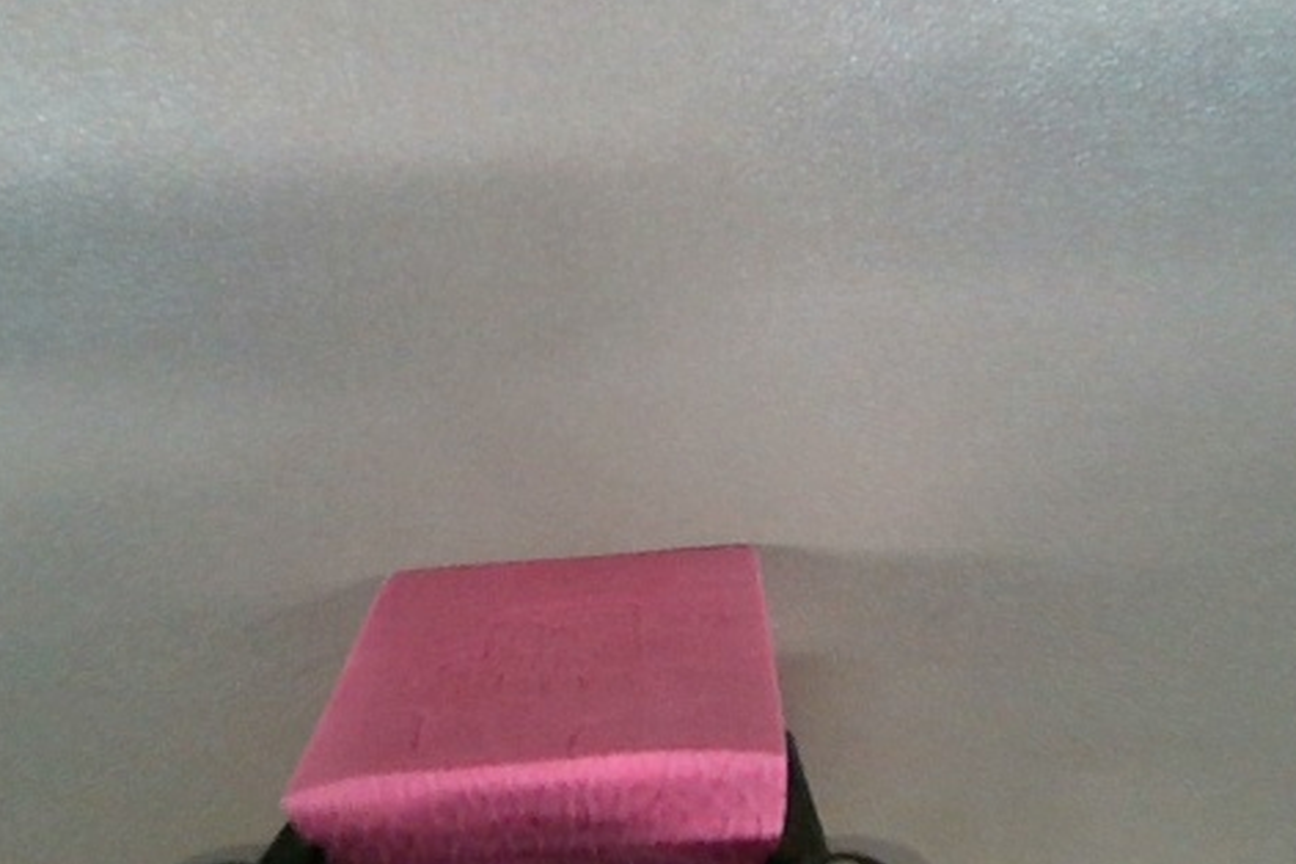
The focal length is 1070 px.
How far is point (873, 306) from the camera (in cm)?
16.2
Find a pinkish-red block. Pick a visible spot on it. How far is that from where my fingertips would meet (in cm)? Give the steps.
Where the fingertips would meet: pixel (569, 774), depth ≈ 16.4 cm
Pinkish-red block: pixel (537, 788), depth ≈ 11.6 cm
Ahead = object depth − fingertip depth = 11.6 − 16.4 = -4.8 cm
Right of the fingertips ≈ 0.0 cm
Down from the fingertips ≈ -1.6 cm
Straight-line distance = √(ahead² + right² + down²) = √((-4.8)² + 0.0² + (-1.6)²) = 5.1 cm
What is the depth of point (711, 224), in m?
0.159
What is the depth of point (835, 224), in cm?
15.9
